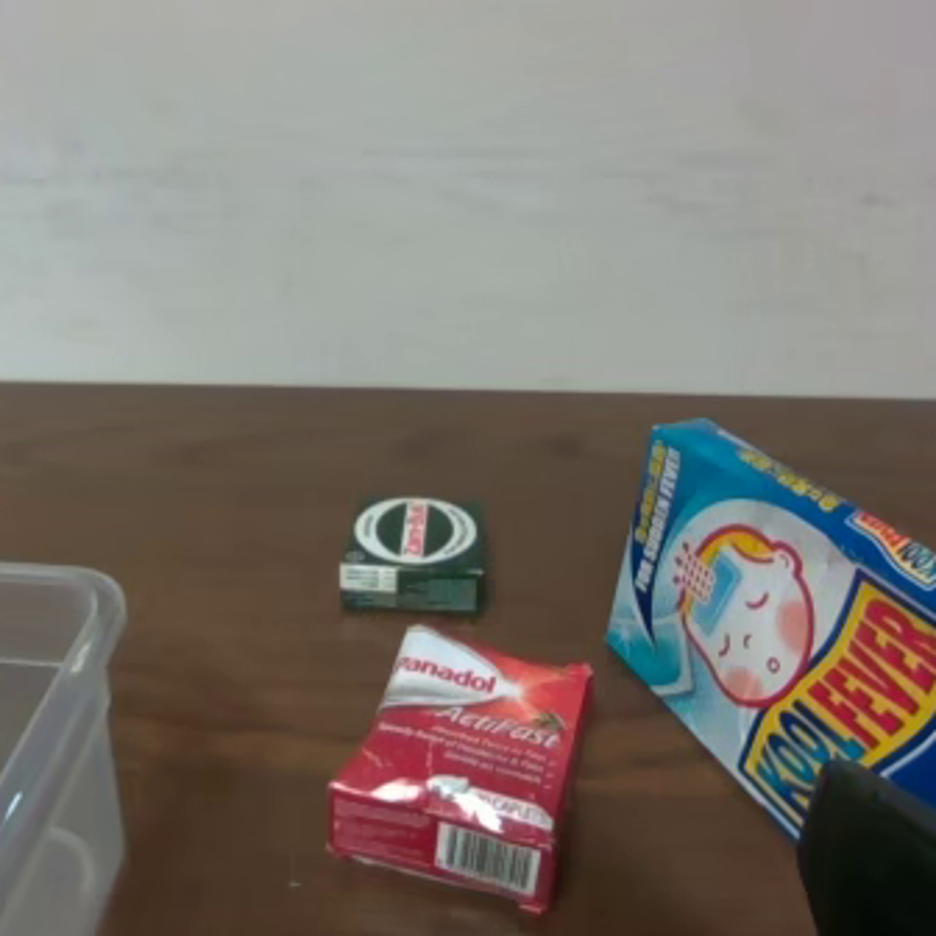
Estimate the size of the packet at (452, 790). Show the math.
Actual span ≈ 7.9 cm
Endpoints: (432, 876), (485, 651)
Span in the image = √((485 − 432)² + (876 − 651)²) = 231 px
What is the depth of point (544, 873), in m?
0.26
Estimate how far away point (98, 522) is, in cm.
47.2
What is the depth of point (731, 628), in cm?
30.8
